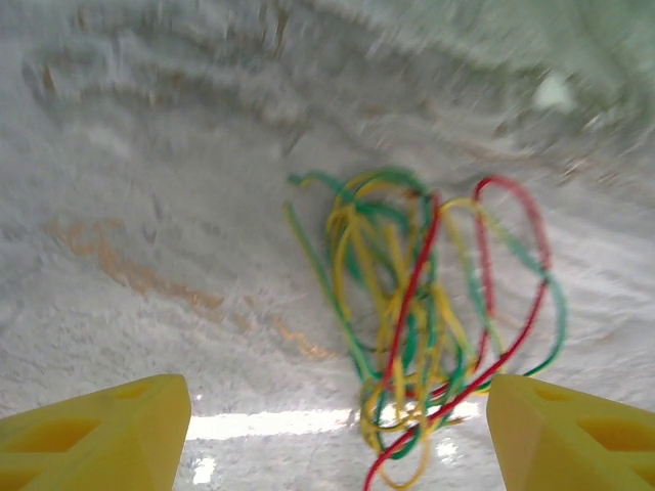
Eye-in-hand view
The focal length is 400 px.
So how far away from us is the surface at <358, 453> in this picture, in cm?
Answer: ~18.0 cm
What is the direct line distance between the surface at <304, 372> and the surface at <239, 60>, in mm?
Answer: ~133 mm
